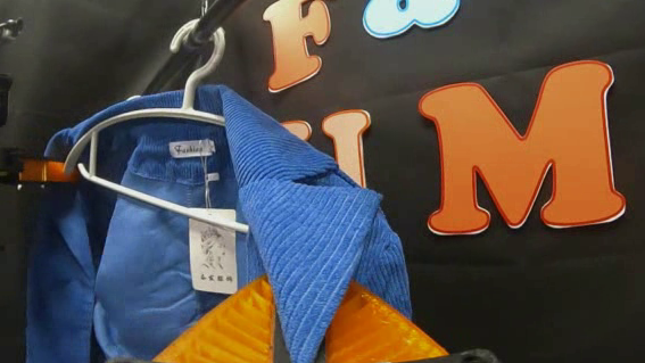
From where this photo was taken, how far away is the point at <439, 195>? Measure in mm. Tell me briefly.
Close to 698 millimeters.
Any idea how far the point at <369, 346> is from the point at <24, 36>? Measure in mm. Tell me briefly.
approx 1194 millimeters
Say how far the point at <544, 204> is from the point at <257, 310>. Measure in mm. Tell me briefly.
Estimated: 608 millimeters.
